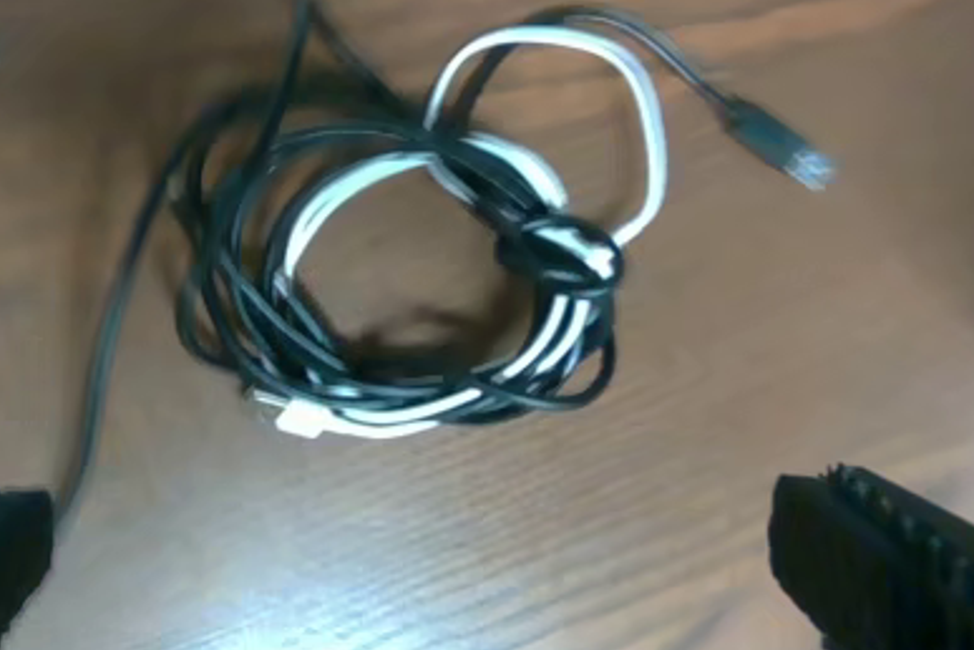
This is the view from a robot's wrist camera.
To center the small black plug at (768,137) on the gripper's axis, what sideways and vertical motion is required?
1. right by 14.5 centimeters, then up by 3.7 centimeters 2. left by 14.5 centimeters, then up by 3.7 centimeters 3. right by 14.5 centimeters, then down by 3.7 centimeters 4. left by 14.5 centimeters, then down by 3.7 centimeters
3.

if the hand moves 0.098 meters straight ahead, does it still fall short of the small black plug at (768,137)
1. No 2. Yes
2.

